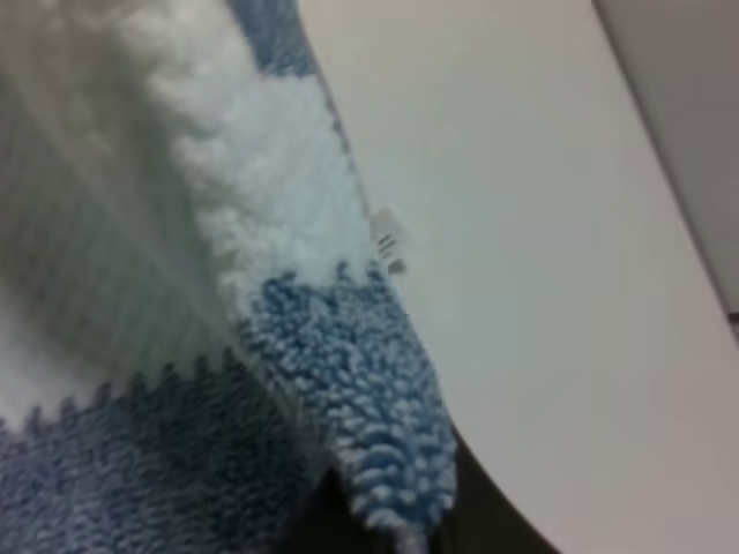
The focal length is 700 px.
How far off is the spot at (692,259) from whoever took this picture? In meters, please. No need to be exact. roughly 0.37 m
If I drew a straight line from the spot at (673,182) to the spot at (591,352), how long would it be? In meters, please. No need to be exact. roughly 0.12 m
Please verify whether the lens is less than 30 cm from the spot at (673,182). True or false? false
